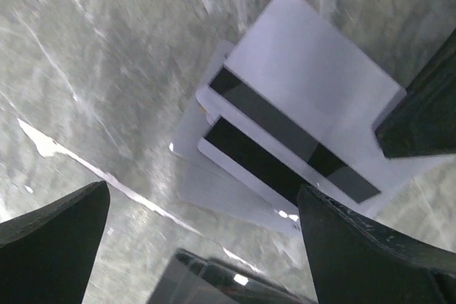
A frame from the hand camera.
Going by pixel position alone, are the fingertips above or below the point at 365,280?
Above
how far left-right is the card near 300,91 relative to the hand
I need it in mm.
Right 41 millimeters
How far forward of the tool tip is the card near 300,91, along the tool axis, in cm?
2.6 centimeters
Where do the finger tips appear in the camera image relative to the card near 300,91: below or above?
Below
